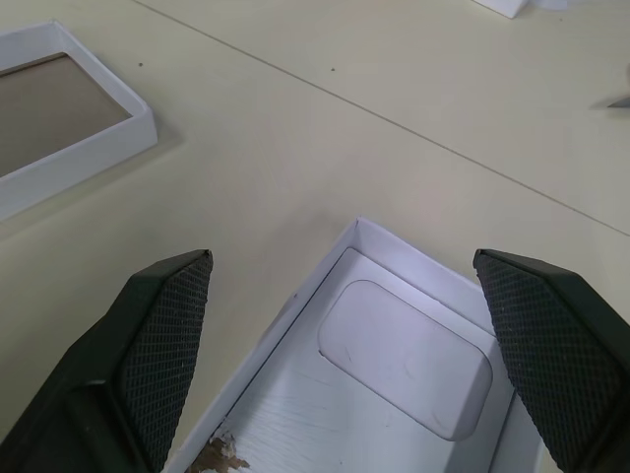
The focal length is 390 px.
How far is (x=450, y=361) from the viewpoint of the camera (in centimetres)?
16.9

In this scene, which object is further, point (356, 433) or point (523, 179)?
point (523, 179)

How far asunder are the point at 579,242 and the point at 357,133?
0.14 m

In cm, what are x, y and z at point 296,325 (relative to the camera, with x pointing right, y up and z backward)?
(-0.6, -3.8, -16.7)

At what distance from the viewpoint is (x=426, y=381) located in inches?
6.38

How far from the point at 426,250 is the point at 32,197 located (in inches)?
7.45

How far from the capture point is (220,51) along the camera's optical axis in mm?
267

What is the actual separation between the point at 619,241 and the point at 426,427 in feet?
0.55

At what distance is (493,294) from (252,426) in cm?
10.0

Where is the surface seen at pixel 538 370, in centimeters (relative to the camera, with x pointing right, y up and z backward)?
(4.4, -2.6, -7.4)

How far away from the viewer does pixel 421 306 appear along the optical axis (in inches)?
7.09

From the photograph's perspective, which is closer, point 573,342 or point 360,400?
point 573,342

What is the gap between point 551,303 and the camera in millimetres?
71

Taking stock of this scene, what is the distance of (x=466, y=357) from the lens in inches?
6.72

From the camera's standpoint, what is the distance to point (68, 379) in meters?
0.06

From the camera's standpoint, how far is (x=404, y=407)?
155mm

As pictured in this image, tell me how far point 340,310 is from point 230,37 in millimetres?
216

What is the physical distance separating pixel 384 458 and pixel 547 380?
0.09 metres

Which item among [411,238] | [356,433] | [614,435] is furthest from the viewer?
[411,238]

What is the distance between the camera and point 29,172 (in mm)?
164

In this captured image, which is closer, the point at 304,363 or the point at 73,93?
the point at 304,363

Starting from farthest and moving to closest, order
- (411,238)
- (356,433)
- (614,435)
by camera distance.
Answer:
(411,238), (356,433), (614,435)

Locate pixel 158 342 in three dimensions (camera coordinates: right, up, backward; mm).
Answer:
(-27, -19, -68)
